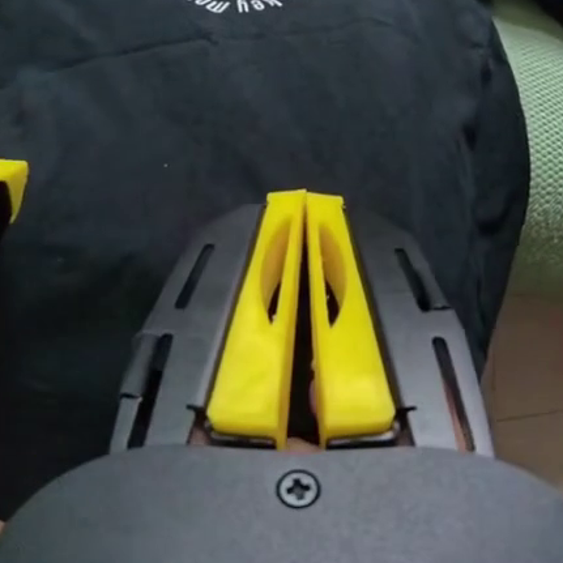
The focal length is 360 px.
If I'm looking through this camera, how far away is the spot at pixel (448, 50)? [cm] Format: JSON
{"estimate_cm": 28.5}
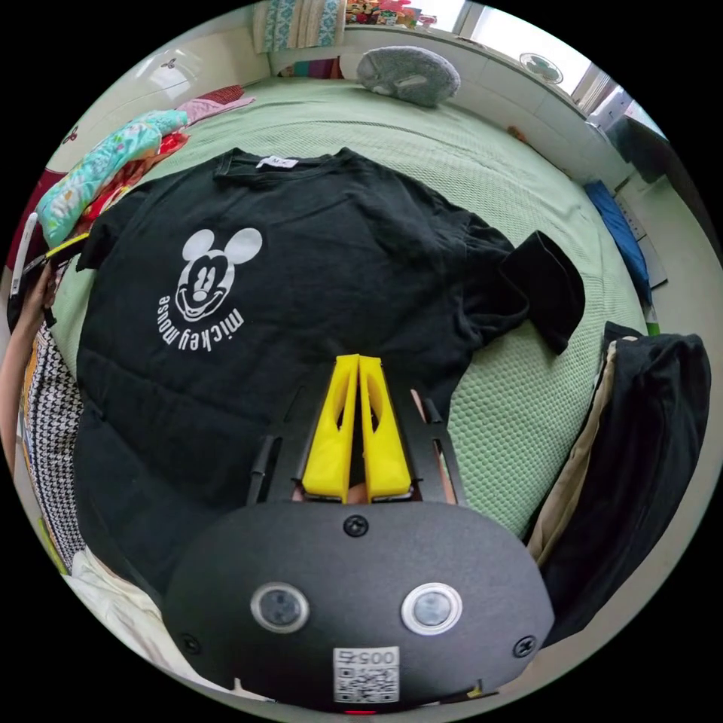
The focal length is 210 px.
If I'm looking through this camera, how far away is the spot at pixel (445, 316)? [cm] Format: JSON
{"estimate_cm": 19.0}
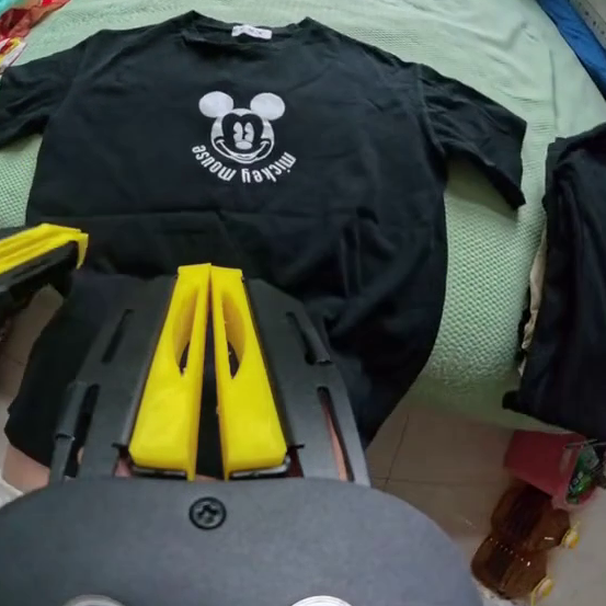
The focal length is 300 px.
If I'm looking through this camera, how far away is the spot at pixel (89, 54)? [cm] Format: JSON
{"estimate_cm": 32.6}
